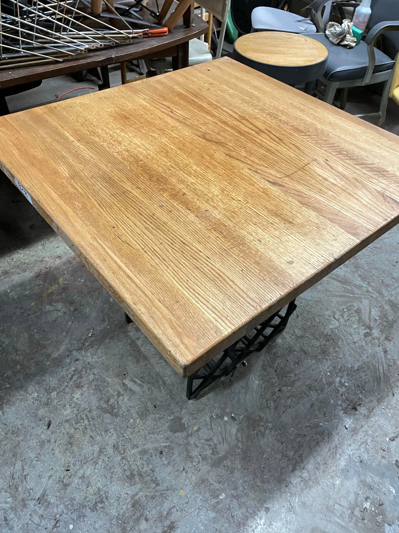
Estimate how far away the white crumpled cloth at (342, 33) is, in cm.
263.3
